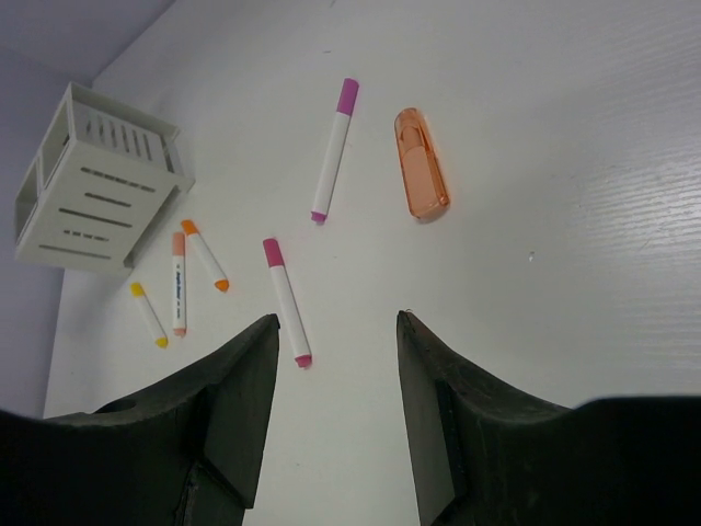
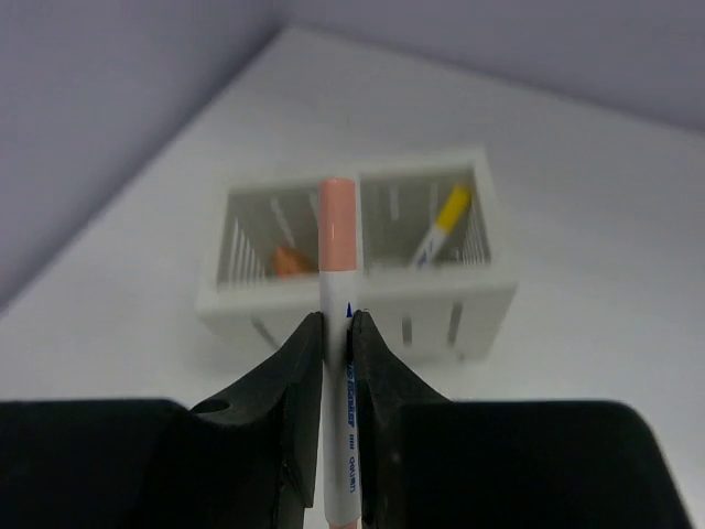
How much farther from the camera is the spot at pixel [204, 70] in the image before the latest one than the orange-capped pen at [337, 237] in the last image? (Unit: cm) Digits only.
40.4
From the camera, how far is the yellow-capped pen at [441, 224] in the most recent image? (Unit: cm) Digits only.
30.7
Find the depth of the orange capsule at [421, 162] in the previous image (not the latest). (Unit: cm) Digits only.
28.9
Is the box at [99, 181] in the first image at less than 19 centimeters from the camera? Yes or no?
No.
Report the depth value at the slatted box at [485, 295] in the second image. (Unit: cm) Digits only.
25.2
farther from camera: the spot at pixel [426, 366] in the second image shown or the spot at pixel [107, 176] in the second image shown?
spot at pixel [107, 176] in the second image shown
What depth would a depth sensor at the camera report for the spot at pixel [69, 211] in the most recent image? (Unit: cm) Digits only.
46.6
